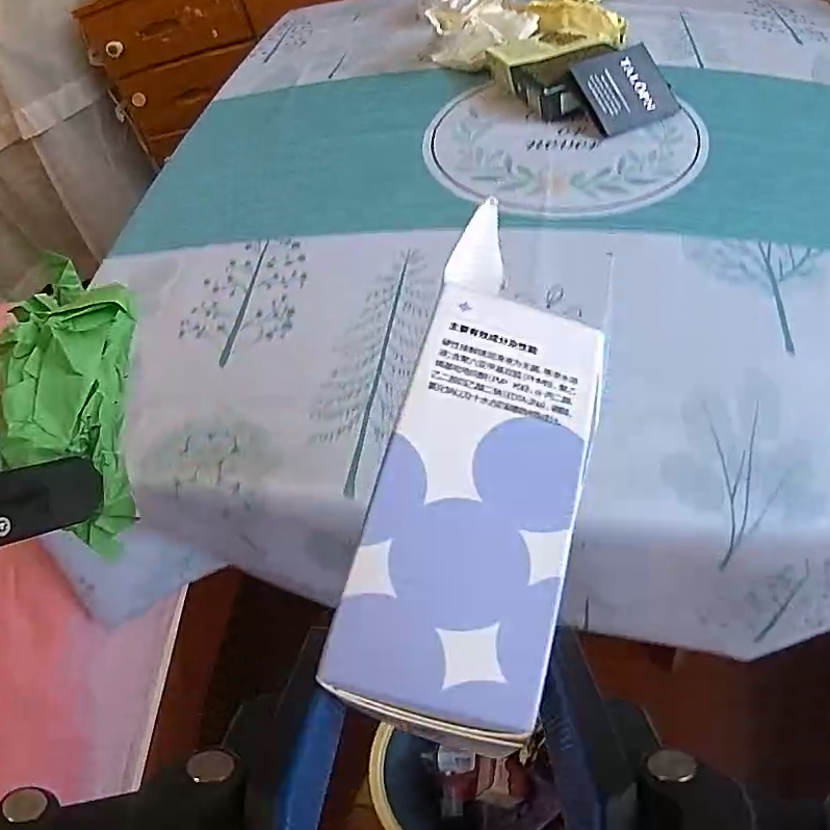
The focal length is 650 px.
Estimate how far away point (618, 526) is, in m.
0.265
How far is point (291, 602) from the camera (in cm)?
94.0
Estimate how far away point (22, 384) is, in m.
0.139
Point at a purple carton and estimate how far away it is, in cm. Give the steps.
Pixel: (467, 568)
Edges: (387, 449), (577, 508)
Size in pixels = sqrt((577 - 387)**2 + (508 - 449)**2) = 199 px
True size ~ 3.5 cm
Depth = focal length * true size / size in pixels = 650 * 3.5 / 199 = 11.4 cm
